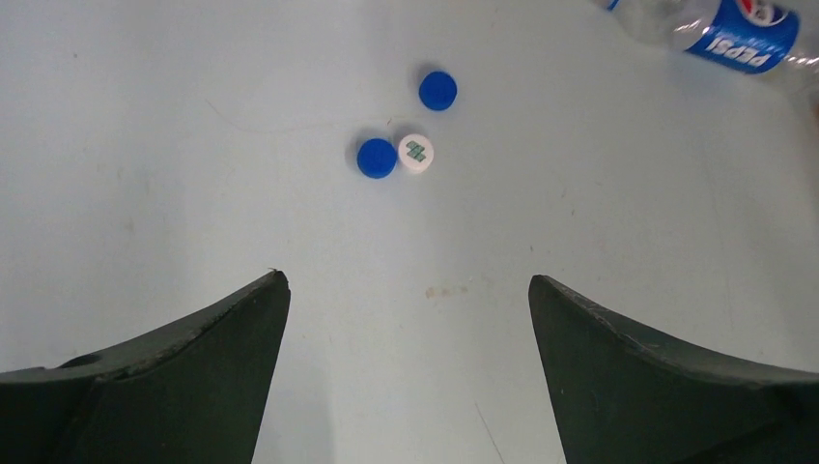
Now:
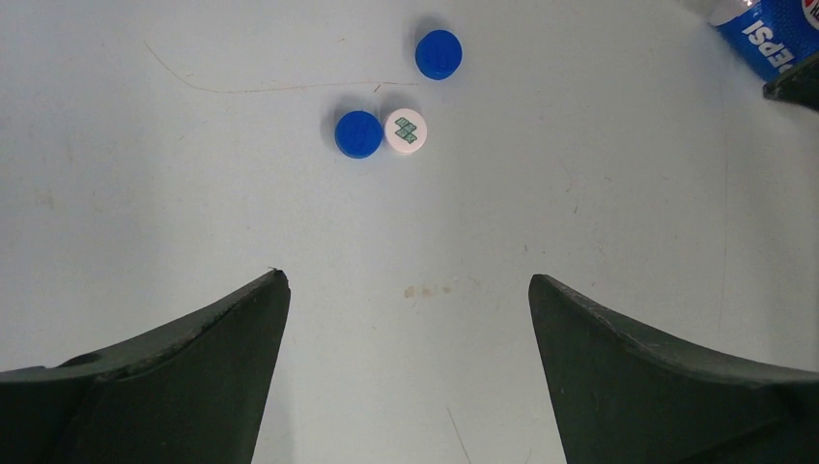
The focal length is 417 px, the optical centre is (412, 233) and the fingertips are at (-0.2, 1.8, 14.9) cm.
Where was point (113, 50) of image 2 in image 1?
[182, 107]
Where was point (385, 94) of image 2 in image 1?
[397, 125]
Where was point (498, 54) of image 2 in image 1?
[488, 87]
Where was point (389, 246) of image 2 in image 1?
[409, 251]
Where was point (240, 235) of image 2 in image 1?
[281, 247]
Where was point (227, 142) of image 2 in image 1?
[269, 171]
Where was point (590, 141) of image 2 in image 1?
[578, 152]
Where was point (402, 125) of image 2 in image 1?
[413, 147]
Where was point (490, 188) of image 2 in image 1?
[493, 197]
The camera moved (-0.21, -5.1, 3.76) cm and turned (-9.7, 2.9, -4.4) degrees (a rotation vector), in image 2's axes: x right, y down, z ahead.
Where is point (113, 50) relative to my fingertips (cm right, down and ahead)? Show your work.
Same point in image 1: (182, 107)
Lens distortion: small
Corrected for the turn = (182, 107) rotated by (9.7, -2.9, 4.4) degrees = (149, -1)
Parallax in y = -1 - 50 = -51 px
Pixels from centre = -1 - 233 = -234 px
Depth = (focal length * move down - pixels from centre * move ahead) / parallax = (417 * (-5.1) - (-234) * 3.76) / (-51) = (-2126.7 - (-879.84)) / (-51) = -1246.86 / (-51) = 24.4 cm
Right of the camera ~ -17.7 cm
Down from the camera ~ -10.9 cm
From the fingertips = (right, down, depth) - fingertips = (-17.7, -10.9, 24.4) - (-0.2, 1.8, 14.9) = (-17.5, -12.7, 9.5) cm
Between the fingers? no
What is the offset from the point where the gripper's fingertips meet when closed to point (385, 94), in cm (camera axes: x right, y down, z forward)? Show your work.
Same point in image 1: (397, 125)
Lens distortion: small
Corrected for the turn = (397, 125) rotated by (9.7, -2.9, 4.4) degrees = (386, 43)
Parallax in y = 43 - 94 = -51 px
Pixels from centre = 43 - 233 = -190 px
Depth = (focal length * move down - pixels from centre * move ahead) / parallax = (417 * (-5.1) - (-190) * 3.76) / (-51) = (-2126.7 - (-714.4)) / (-51) = -1412.3 / (-51) = 27.7 cm
Right of the camera = (x - centre x) * depth / focal length = (385 - 412) * 27.7 / 417 = -1.8 cm
Down from the camera = (y - centre y) * depth / focal length = (94 - 233) * 27.7 / 417 = -9.2 cm
From the fingertips = (right, down, depth) - fingertips = (-1.8, -9.2, 27.7) - (-0.2, 1.8, 14.9) = (-1.6, -11.0, 12.8) cm
Between the fingers? no
